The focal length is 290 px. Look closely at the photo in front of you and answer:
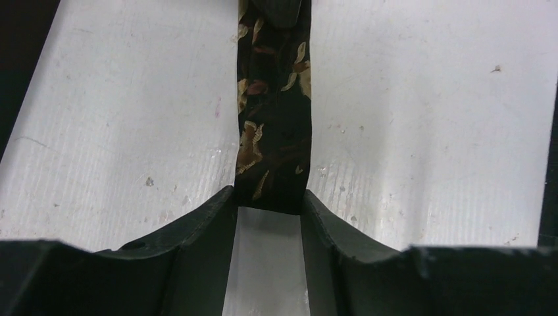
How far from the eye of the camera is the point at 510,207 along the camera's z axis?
16.2cm

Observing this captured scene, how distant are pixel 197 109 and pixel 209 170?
1.38 inches

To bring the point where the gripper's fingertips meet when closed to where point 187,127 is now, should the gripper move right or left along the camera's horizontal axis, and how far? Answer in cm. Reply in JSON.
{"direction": "left", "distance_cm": 4.5}

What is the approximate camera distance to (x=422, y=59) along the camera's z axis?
0.167 m

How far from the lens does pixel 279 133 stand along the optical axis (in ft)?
0.449

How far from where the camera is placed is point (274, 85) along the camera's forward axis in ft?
0.466

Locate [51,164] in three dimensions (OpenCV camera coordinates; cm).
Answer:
(-12.5, 0.2, 15.6)

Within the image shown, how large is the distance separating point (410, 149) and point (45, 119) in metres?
0.208

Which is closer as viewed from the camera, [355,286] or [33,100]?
[355,286]

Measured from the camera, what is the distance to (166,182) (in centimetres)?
15.7

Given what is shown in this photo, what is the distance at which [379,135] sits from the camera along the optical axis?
0.534 feet

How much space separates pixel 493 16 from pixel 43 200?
0.925 feet

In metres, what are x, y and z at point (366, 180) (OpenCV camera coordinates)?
(0.050, 0.010, 0.160)

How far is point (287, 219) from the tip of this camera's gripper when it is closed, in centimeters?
2.0

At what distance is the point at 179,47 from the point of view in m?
0.163

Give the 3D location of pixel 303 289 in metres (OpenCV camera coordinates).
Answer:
(0.014, 0.070, 0.155)

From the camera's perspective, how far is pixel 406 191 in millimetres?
161

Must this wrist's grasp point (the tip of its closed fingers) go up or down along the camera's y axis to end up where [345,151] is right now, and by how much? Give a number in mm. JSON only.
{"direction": "up", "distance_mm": 23}

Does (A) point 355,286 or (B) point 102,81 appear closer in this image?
(A) point 355,286

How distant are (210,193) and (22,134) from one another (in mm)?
111

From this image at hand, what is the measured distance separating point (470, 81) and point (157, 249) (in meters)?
0.187

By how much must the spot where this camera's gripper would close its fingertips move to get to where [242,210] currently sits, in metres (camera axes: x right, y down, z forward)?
(-0.014, 0.010, 0.008)

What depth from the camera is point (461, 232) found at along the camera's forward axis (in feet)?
0.524

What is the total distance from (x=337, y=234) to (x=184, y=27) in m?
0.146

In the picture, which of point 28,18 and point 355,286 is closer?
point 355,286
